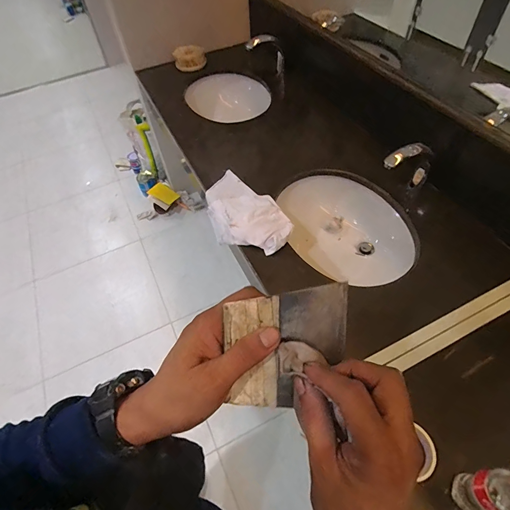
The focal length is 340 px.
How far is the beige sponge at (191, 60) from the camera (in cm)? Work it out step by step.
Endpoints: (173, 58), (206, 58)
Actual size ≈ 15.4 cm
Apparent size = 206 − 173 = 33 px
Distance = focal length × actual size / apparent size = 340 × 15.4 / 33 = 158.7 cm
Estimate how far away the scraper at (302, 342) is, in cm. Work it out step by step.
Endpoints: (223, 345), (345, 345)
Actual size ≈ 9.8 cm
Apparent size = 345 − 223 = 122 px
Distance = focal length × actual size / apparent size = 340 × 9.8 / 122 = 27.3 cm
